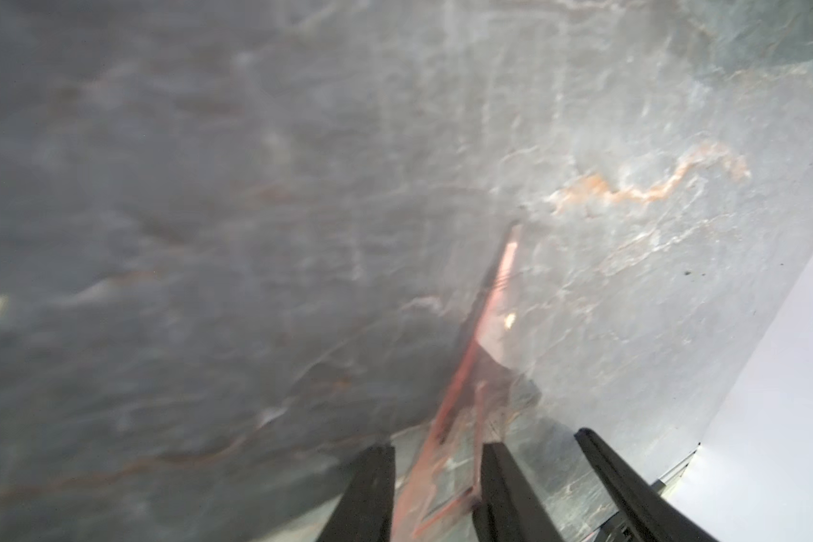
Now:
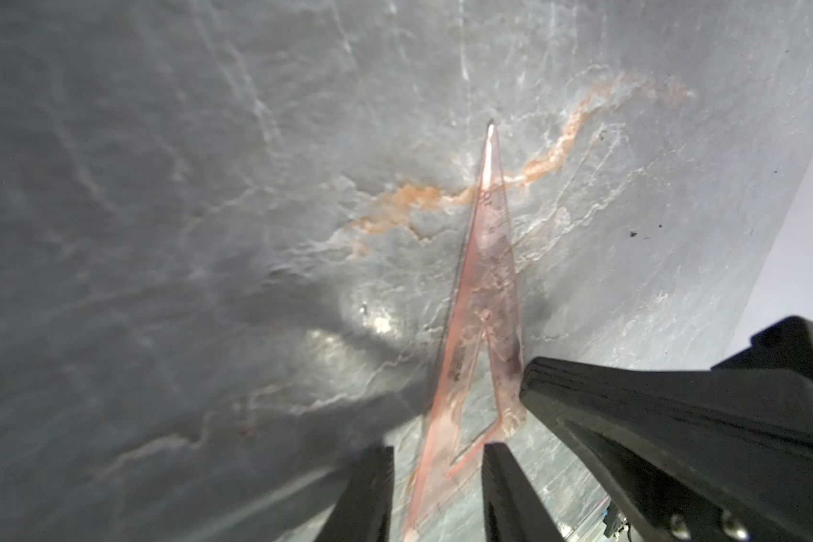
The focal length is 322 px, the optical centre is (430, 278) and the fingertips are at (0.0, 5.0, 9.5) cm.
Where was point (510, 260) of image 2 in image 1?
[620, 256]
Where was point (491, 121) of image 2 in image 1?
[645, 149]
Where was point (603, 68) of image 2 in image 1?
[708, 135]
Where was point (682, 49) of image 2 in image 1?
[752, 138]
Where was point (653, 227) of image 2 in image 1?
[699, 273]
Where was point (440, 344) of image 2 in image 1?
[566, 305]
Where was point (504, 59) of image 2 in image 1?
[664, 109]
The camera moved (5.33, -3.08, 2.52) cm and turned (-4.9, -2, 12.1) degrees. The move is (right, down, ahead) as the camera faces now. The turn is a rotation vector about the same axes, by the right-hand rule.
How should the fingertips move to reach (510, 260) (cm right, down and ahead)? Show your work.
Same point in image 1: (620, 256)
Lens distortion: small
Corrected for the turn = (620, 256) rotated by (4.9, 2, -12.1) degrees = (626, 185)
Parallax in x = 626 − 510 = 116 px
Pixels from centre = 626 − 430 = 196 px
Depth = (focal length × move right − pixels from centre × move ahead) / parallax = (322 × 5.33 − 196 × 2.52) / 116 = (1716.26 − 493.92) / 116 = 1222.34 / 116 = 10.5 cm
Right of the camera = (x − centre x) × depth / focal length = (510 − 430) × 10.5 / 322 = 2.6 cm
Down from the camera = (y − centre y) × depth / focal length = (260 − 278) × 10.5 / 322 = -0.6 cm
From the fingertips = (right, down, depth) − fingertips = (2.6, -0.6, 10.5) − (0.0, 5.0, 9.5) = (2.6, -5.6, 1.0) cm
Would the fingertips close on that exact spot? no
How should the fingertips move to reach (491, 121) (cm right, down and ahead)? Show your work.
Same point in image 1: (645, 149)
Lens distortion: small
Corrected for the turn = (645, 149) rotated by (4.9, 2, -12.1) degrees = (635, 65)
Parallax in x = 635 − 491 = 144 px
Pixels from centre = 635 − 430 = 205 px
Depth = (focal length × move right − pixels from centre × move ahead) / parallax = (322 × 5.33 − 205 × 2.52) / 144 = (1716.26 − 516.6) / 144 = 1199.66 / 144 = 8.3 cm
Right of the camera ≈ 1.6 cm
Down from the camera ≈ -3.8 cm
From the fingertips = (right, down, depth) − fingertips = (1.6, -3.8, 8.3) − (0.0, 5.0, 9.5) = (1.6, -8.8, -1.2) cm
Would the fingertips close on that exact spot? no
